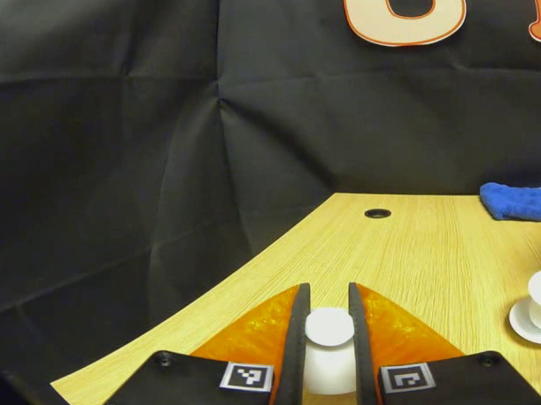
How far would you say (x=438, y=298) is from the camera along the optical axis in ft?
0.881

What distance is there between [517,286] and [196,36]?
81.2 cm

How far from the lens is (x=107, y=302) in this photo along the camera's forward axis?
1.478ft

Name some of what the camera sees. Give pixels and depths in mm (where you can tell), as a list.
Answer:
- white lid (329, 357)
- table (429, 264): 346 mm

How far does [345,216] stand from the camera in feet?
1.923

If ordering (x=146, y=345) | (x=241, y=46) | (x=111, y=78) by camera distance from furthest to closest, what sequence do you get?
(x=241, y=46)
(x=111, y=78)
(x=146, y=345)

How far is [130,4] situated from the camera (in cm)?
38.1

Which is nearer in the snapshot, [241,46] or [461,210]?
[461,210]

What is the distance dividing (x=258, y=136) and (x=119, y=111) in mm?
355

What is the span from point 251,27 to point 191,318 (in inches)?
28.01

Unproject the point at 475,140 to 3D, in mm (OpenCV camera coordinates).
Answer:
(449, -148, 490)

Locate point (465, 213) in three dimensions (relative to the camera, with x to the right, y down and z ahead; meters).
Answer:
(0.398, 0.038, 0.486)

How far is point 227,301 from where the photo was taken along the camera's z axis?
321 mm

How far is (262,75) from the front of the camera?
0.633m

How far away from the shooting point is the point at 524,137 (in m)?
0.418

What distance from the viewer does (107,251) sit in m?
0.456

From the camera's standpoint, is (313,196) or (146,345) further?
(313,196)

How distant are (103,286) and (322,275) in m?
0.403
